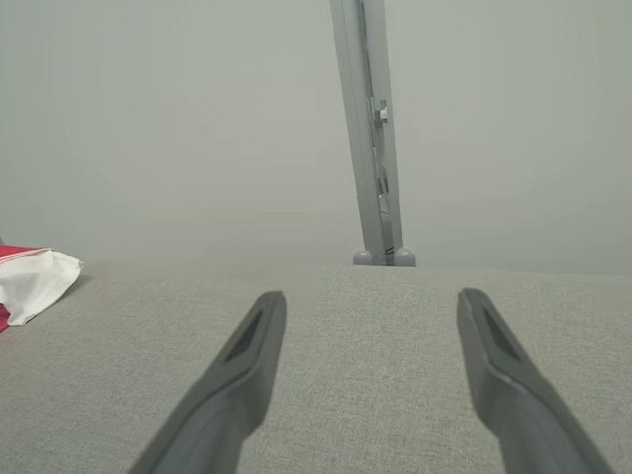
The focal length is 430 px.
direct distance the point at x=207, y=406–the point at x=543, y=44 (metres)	0.639
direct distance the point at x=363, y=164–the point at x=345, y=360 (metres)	0.449
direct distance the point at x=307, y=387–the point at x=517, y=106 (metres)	0.505
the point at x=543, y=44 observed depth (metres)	0.546
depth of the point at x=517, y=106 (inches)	23.3
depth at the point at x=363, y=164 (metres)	0.717
